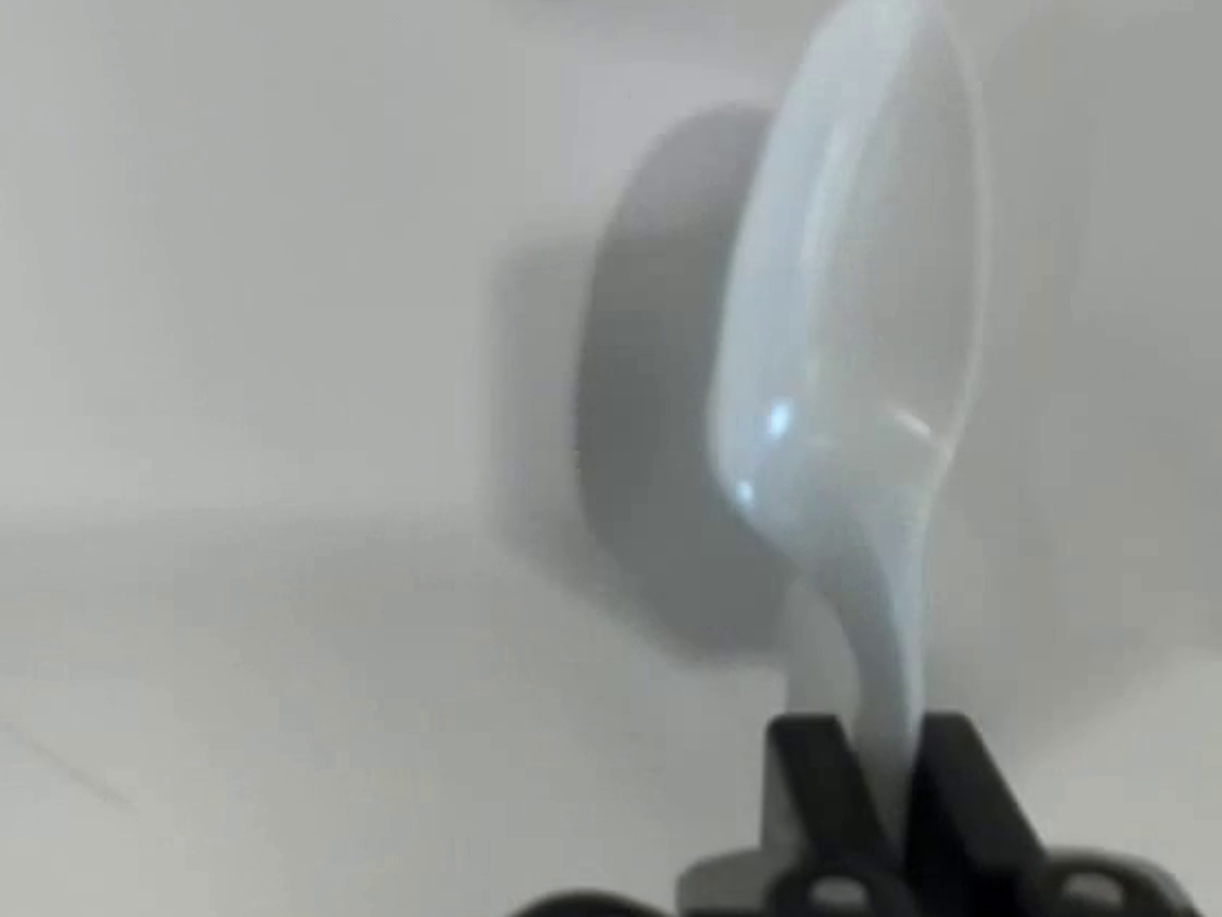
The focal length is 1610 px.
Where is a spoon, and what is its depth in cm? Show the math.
Position in the image: (849, 328)
Edge pixels: (714, 381), (965, 417)
Apparent size = √((965 - 714)² + (417 - 381)²) = 254 px
Real size ≈ 2.8 cm
Distance = focal length × real size / apparent size = 1610 × 2.8 / 254 = 17.7 cm
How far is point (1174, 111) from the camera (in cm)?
16.9
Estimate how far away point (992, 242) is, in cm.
17.3
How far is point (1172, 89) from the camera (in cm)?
16.9
